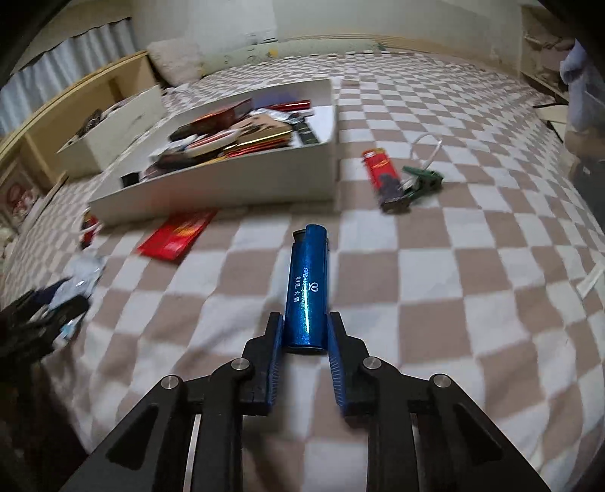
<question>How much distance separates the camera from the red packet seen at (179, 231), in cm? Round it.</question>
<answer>Its depth is about 18 centimeters.</answer>
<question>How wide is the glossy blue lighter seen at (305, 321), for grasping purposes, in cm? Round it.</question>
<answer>2 centimeters, roughly.</answer>
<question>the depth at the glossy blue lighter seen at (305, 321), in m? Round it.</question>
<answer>I'd estimate 0.11 meters.</answer>
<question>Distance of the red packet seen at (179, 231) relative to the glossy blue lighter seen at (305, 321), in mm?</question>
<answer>141 millimeters</answer>
